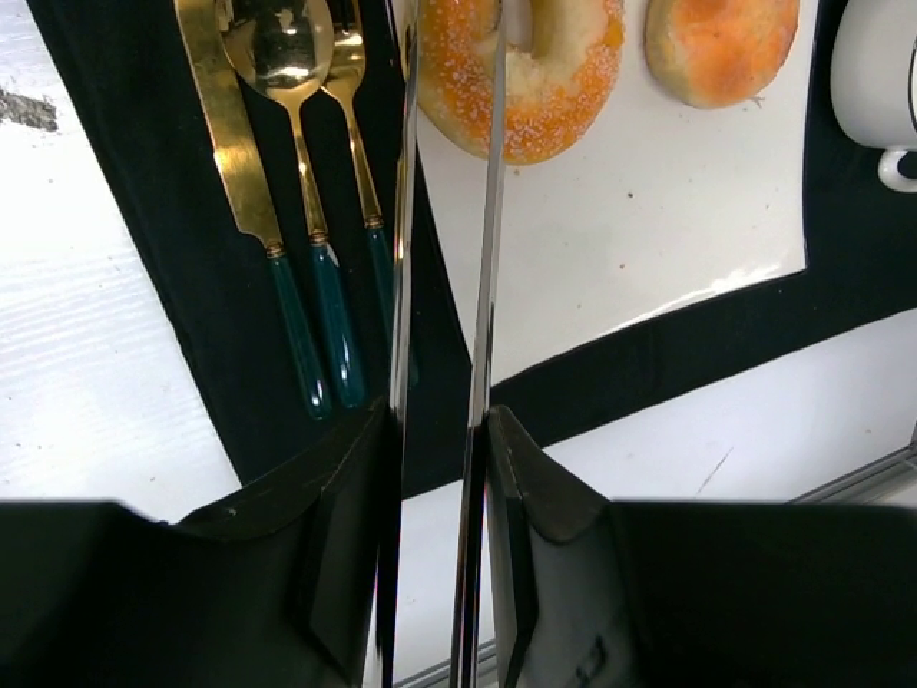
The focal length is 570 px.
approach-axis distance from fingertips to the black placemat at x=116, y=49: 11.9 centimetres
the white cup at x=874, y=72 left/right from fingers: right by 20.7 centimetres
left or right from the gripper to the small bun at x=714, y=50: right
L/R of the orange sesame bun at x=562, y=79 w.r.t. gripper: right
required lateral move for the black placemat at x=116, y=49: left
fingers to the orange sesame bun at x=562, y=79 forward along the gripper's pointing direction: 12.4 centimetres
the small bun at x=714, y=50 range from camera: 22.9 centimetres
